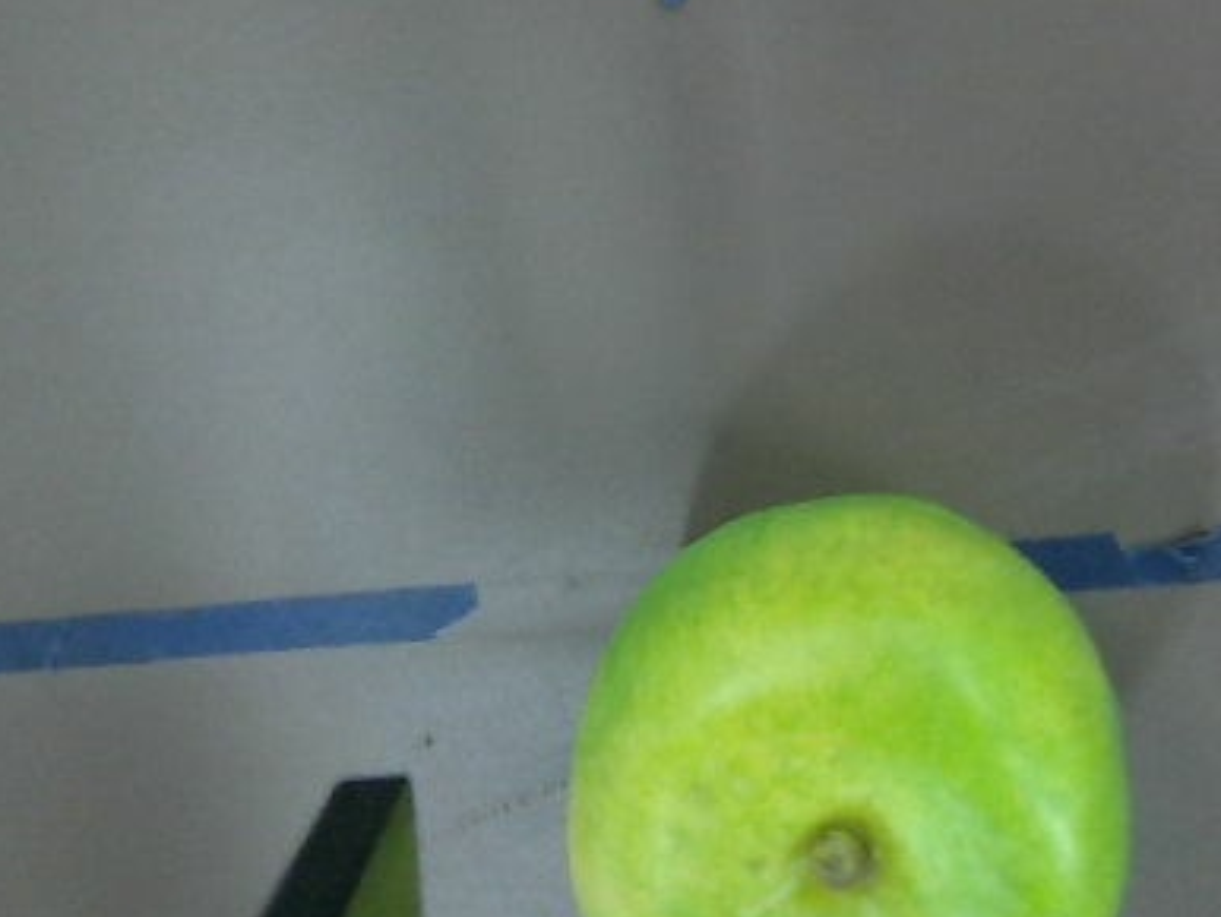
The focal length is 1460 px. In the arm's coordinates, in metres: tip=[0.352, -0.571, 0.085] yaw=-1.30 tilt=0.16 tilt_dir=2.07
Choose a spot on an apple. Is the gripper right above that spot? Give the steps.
Apple: at (849, 782)
Going straight down, the gripper lands at: (877, 692)
Gap right in the image ≈ -0.004 m
Gap up in the image ≈ -0.011 m
Image right, in the arm's axes = (cos(yaw), sin(yaw)) = (cos(-1.30), sin(-1.30)) = (0.267, -0.964)
Image up, in the arm's axes = (-sin(yaw), cos(yaw)) = (0.964, 0.267)
Move = gap right × image right + gap up × image up = -0.004 × (0.267, -0.964) + (-0.011) × (0.964, 0.267) = (-0.012, 0.001) m
Goal = tip + move = (0.352, -0.571) + (-0.012, 0.001) = (0.340, -0.570) m
Length of the move = √((-0.012)² + 0.001²) = 0.012 m
Lined up (within 0.02 m)? 0.012 < 0.02, so yes
